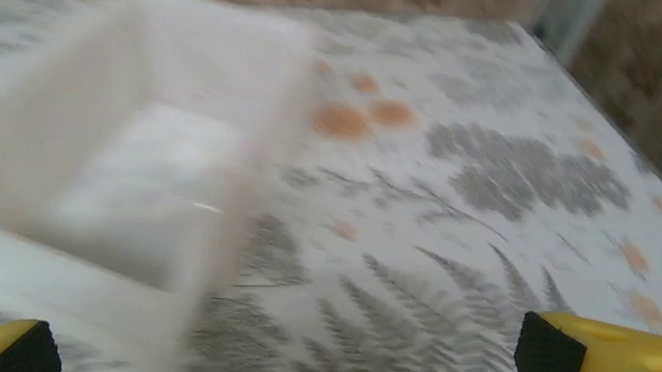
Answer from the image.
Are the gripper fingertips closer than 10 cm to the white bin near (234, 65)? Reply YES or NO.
NO.
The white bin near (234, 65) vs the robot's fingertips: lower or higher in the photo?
Higher.
